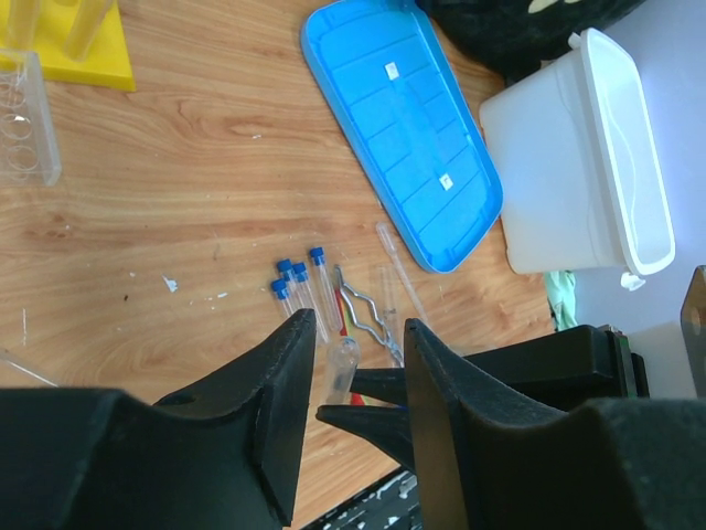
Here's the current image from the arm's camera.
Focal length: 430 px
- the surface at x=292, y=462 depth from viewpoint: 10.6 cm.
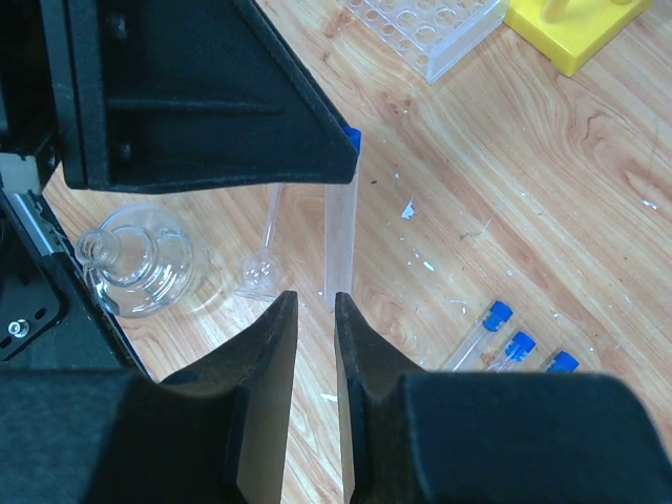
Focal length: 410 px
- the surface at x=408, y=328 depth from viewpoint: 28.0 cm.
